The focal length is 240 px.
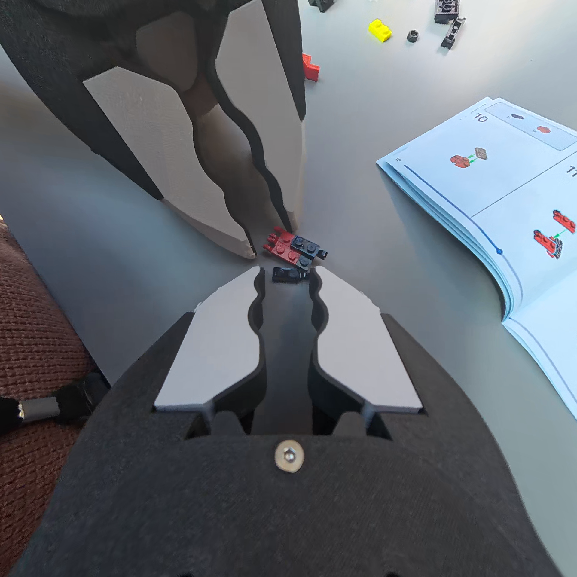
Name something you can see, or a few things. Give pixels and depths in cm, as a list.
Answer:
- loose black plate (288,274): 14.3 cm
- yellow brick (380,30): 17.9 cm

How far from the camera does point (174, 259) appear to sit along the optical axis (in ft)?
0.48

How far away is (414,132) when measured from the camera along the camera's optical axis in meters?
0.17

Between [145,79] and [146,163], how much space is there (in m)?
0.03

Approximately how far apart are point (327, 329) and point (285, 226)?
0.257ft

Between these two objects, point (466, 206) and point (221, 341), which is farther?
point (466, 206)

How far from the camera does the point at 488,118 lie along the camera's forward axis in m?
0.16

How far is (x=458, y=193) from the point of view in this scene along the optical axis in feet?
0.46

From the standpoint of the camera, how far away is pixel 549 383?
139mm

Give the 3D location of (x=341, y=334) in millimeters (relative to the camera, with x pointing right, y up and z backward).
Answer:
(18, -16, -84)

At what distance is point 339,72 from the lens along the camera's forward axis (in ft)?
0.58

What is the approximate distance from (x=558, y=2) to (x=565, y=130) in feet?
0.48

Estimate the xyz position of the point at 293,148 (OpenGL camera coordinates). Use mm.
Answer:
(2, 66, -114)

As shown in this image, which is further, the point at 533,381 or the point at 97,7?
the point at 533,381

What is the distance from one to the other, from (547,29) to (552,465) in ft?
1.01

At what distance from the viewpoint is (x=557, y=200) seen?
0.443ft

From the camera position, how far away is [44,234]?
0.15m

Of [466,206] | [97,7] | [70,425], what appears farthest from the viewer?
[466,206]
